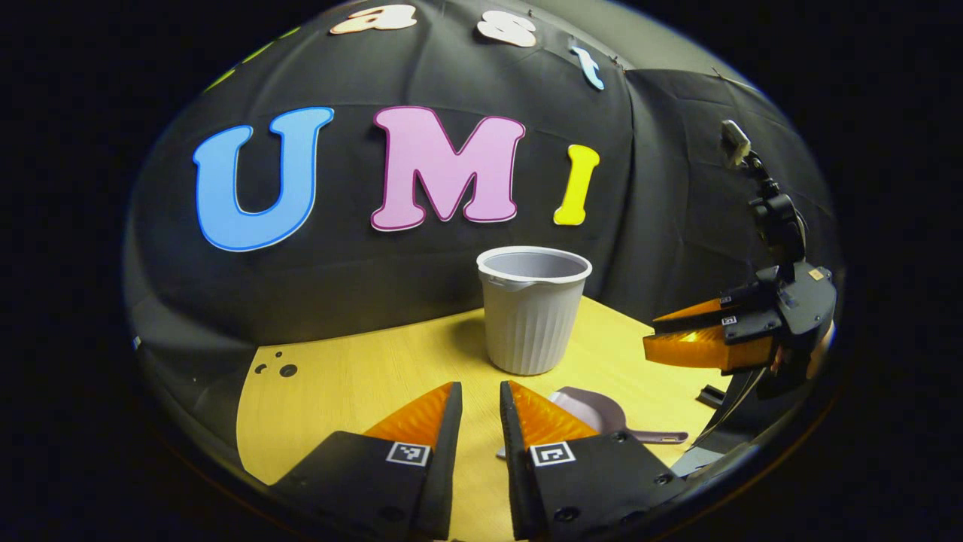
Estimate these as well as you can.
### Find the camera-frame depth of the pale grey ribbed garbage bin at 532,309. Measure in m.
0.412 m

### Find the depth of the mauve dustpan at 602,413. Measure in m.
0.332 m

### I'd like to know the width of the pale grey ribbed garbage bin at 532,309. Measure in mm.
181 mm

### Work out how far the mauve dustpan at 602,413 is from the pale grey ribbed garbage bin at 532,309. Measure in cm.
26.9 cm

